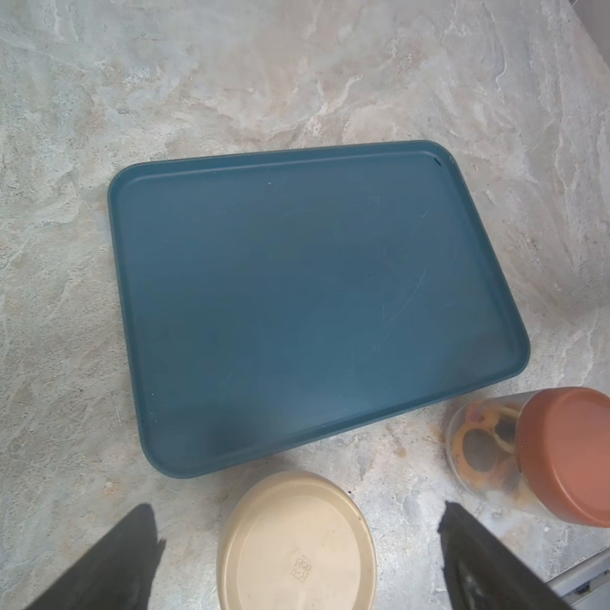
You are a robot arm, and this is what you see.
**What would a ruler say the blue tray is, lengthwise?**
around 375 mm

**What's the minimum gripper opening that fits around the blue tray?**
around 267 mm

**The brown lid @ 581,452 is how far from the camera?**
around 229 mm

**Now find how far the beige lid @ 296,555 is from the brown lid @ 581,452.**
around 203 mm

